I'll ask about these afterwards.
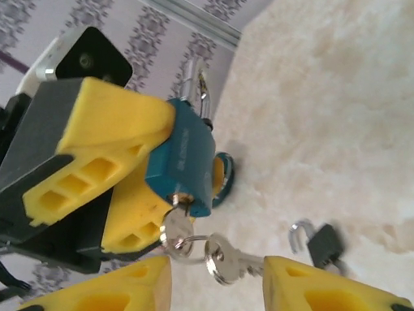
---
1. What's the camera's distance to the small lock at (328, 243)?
0.269 m
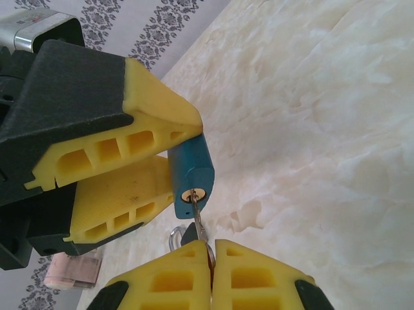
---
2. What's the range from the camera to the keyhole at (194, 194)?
0.108 m
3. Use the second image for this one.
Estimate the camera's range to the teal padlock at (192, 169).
0.099 m
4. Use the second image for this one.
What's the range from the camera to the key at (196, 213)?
0.106 m
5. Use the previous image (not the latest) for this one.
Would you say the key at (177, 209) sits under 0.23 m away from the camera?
yes
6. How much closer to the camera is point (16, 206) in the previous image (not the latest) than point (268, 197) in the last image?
0.097 m
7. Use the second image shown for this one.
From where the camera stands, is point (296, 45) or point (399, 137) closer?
point (399, 137)
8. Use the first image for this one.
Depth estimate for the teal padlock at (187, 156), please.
0.116 m
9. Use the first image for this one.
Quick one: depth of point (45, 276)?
0.651 m
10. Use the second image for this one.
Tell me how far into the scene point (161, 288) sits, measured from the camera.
0.071 m
